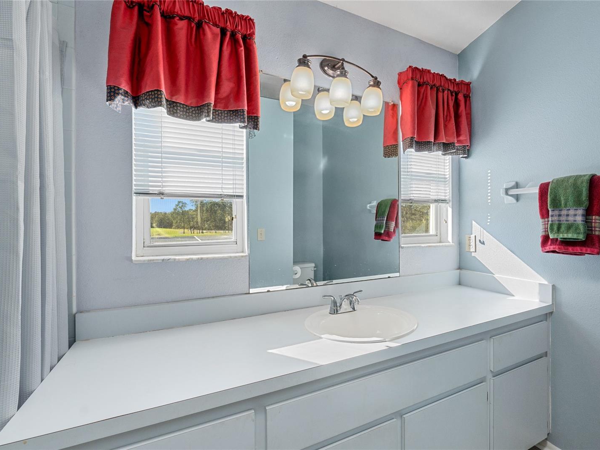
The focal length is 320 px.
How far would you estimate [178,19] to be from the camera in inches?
50.9

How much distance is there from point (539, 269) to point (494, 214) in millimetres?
410

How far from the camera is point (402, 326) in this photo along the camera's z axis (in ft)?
4.63

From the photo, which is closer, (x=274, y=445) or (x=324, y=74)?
(x=274, y=445)

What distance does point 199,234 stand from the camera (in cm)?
150

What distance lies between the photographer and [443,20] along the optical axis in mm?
1924

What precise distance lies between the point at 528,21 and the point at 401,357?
2006 mm

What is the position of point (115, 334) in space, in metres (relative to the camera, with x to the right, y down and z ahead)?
(-0.72, 0.43, 1.29)

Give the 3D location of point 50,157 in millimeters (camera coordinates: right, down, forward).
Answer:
(-754, -204, 1004)

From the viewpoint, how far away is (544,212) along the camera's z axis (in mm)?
1591

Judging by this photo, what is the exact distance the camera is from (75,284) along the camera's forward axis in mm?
1247

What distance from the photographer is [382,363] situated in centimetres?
113

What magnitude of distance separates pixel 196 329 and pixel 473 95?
7.29ft

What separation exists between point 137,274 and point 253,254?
1.63ft

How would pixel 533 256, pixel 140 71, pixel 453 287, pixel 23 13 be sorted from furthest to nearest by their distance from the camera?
pixel 453 287
pixel 533 256
pixel 140 71
pixel 23 13

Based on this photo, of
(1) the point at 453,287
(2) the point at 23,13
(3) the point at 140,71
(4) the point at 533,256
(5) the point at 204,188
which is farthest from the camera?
(1) the point at 453,287

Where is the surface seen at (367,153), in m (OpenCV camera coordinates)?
(0.40, -0.43, 1.89)

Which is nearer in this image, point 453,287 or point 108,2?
point 108,2

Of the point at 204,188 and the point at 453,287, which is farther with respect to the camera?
the point at 453,287

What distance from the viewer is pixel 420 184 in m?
2.12

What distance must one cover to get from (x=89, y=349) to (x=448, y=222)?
2121mm

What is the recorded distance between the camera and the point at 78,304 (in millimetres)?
1261

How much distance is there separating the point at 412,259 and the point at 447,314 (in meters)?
0.57
